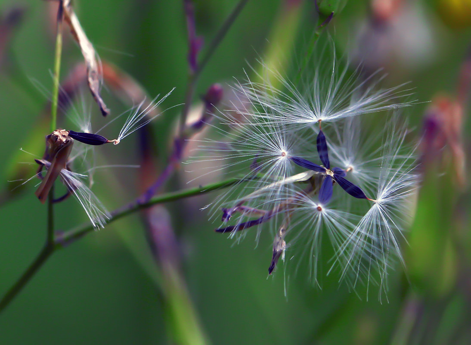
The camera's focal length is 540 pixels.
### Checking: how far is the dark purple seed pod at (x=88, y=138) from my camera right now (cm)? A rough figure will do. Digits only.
4

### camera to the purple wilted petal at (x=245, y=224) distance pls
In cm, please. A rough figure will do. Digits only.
5

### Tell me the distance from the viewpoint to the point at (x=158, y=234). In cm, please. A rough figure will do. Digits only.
7

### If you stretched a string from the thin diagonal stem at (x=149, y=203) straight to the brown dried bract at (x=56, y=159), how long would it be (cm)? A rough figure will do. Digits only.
1

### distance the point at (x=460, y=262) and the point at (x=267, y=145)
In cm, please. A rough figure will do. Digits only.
3

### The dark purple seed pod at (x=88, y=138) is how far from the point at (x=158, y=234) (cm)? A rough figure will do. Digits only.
3

